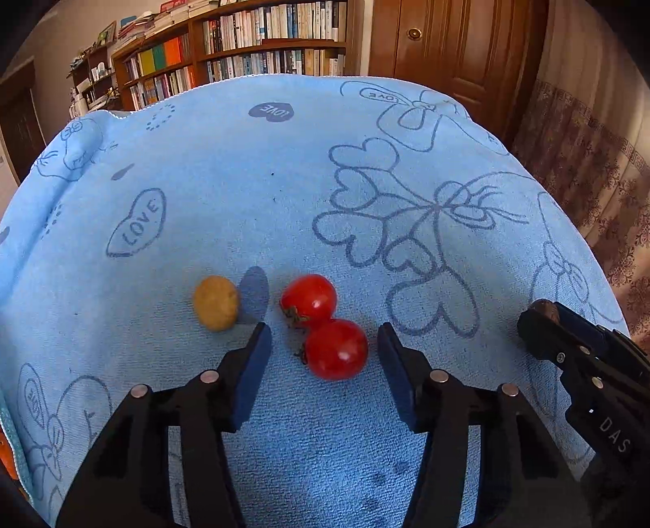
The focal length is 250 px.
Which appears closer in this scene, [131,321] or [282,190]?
[131,321]

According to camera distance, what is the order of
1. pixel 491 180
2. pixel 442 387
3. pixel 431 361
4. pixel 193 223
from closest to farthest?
pixel 442 387, pixel 431 361, pixel 193 223, pixel 491 180

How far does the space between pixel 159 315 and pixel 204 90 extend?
0.417 meters

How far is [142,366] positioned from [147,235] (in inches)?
4.09

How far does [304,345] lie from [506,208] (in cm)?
23.2

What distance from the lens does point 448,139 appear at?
0.867 feet

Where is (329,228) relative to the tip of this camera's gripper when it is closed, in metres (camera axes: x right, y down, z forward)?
(0.005, -0.060, 0.037)

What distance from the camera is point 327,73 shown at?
2.839 ft

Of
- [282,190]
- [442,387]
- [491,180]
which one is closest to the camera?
[442,387]

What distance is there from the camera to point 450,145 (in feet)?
0.841

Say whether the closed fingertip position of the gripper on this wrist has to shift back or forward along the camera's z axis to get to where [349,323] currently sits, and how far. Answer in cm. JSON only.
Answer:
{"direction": "back", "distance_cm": 2.2}

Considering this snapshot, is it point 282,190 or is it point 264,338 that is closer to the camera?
point 264,338

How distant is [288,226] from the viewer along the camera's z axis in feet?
0.553

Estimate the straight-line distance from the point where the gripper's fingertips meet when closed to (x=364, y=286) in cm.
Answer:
3.6

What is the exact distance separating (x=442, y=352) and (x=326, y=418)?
0.070m

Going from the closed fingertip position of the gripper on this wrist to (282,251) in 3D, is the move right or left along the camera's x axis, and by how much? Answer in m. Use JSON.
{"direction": "left", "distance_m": 0.025}

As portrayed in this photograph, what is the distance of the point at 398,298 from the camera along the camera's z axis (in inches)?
5.45

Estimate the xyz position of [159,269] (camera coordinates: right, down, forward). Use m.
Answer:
(-0.110, 0.002, 0.144)

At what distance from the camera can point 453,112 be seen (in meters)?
0.337

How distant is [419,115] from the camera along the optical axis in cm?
28.9

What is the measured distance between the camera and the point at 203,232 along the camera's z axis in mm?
163

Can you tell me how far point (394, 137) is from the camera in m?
0.252

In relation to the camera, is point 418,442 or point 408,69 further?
point 408,69

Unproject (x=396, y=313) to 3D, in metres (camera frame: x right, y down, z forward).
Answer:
(0.041, 0.026, 0.133)

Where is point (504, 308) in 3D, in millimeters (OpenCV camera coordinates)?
(123, 28, 134)

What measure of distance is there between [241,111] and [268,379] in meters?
0.342

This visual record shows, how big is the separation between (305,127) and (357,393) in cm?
27.1
